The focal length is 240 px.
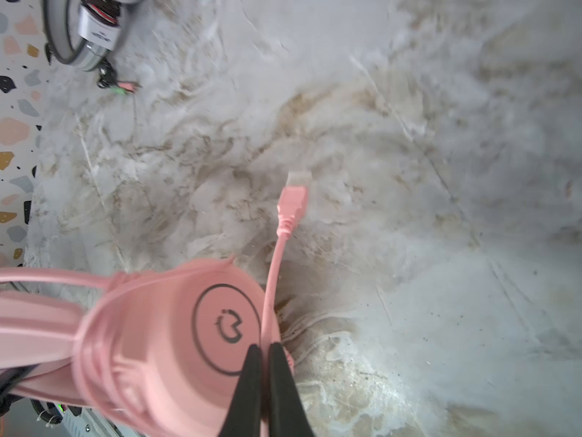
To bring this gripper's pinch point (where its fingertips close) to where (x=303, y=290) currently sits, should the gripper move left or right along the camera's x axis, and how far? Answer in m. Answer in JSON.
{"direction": "right", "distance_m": 0.022}

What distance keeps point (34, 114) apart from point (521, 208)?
0.848m

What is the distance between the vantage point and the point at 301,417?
0.062m

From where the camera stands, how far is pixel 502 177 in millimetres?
172

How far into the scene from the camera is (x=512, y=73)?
0.173 meters

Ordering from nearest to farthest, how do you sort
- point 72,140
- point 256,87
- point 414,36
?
point 414,36, point 256,87, point 72,140

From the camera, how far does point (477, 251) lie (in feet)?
0.577

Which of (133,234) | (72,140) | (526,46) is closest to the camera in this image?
(526,46)

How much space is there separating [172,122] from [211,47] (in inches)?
3.84

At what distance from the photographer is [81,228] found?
38.7 centimetres

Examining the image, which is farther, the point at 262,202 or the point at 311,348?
the point at 262,202

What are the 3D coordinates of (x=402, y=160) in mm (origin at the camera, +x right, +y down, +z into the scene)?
(83, -41, 196)

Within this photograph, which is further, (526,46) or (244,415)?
(526,46)

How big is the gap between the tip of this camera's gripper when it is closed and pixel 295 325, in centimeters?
13.7

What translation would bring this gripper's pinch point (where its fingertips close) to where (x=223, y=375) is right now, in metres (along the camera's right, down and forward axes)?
(-0.024, 0.026, 0.030)

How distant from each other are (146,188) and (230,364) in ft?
0.912

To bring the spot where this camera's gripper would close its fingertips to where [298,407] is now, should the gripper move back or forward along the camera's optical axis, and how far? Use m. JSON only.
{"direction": "back", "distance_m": 0.029}

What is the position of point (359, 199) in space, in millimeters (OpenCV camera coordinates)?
(55, -15, 207)

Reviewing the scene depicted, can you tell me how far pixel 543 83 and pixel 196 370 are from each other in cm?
25.3

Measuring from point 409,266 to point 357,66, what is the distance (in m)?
0.157

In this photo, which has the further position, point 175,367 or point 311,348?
point 311,348

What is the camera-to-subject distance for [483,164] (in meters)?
0.177

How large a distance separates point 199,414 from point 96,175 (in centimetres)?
41.5

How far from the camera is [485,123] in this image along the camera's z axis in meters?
0.177

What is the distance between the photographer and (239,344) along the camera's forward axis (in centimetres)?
13.7

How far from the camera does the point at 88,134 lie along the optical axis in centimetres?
38.9

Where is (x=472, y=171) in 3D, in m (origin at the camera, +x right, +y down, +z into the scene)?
(0.120, -0.030, 0.179)
